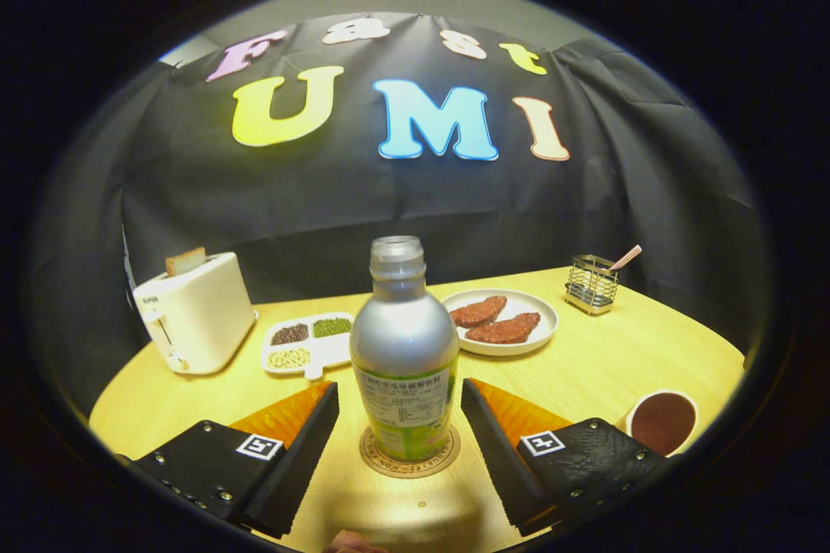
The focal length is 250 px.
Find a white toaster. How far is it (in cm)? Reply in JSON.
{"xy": [197, 311], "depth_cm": 24.5}
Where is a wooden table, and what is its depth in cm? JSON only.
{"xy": [608, 361], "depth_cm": 24.0}
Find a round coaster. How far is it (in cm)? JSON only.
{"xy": [410, 470], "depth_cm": 14.9}
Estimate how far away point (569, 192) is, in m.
0.677
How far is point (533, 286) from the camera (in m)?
0.525
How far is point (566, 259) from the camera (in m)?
0.765
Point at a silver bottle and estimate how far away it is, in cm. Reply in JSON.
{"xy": [404, 349], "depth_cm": 10.6}
